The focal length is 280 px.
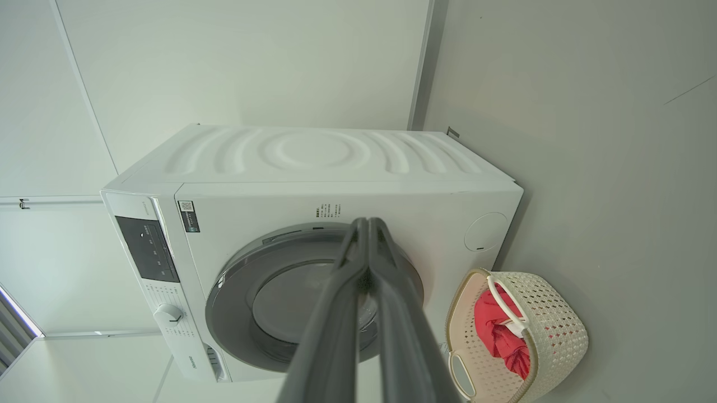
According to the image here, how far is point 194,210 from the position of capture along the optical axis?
14.71 inches

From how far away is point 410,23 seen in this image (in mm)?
788

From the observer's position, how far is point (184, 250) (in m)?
0.401

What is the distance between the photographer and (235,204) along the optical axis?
37.9cm

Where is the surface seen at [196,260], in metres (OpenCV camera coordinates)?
(-0.238, 0.092, 0.411)

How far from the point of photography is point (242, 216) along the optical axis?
1.268 ft

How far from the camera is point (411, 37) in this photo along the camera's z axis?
31.63 inches

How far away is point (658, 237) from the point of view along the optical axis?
0.866 feet

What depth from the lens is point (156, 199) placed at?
361 mm

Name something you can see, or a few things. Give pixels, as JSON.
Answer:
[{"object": "door", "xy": [264, 301]}]
